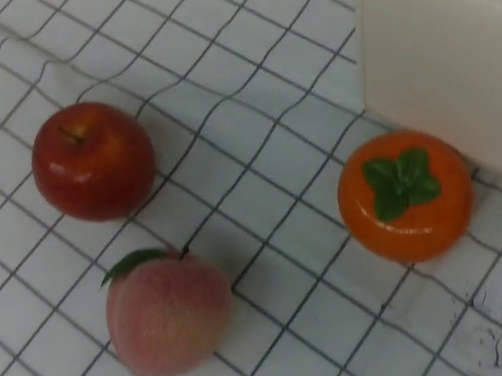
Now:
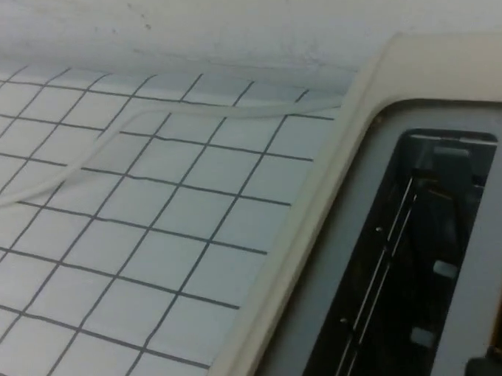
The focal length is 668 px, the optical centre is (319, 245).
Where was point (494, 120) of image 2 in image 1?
out of view
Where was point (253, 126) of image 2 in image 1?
out of view
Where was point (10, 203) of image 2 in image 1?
out of view
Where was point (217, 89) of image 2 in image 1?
out of view
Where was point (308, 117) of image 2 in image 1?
out of view
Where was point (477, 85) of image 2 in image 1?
out of view
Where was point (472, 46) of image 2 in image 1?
out of view
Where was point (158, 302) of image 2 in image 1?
out of view
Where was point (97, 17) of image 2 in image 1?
out of view
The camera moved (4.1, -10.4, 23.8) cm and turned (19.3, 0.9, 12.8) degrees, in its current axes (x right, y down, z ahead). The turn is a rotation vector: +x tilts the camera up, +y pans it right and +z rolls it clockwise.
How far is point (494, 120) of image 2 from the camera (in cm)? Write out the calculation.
Match in image 1: out of view, so can't triangulate
Depth by eye ≈ 21.3 cm
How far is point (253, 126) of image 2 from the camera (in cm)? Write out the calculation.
Match in image 1: out of view, so can't triangulate
Depth by eye ≈ 50.5 cm
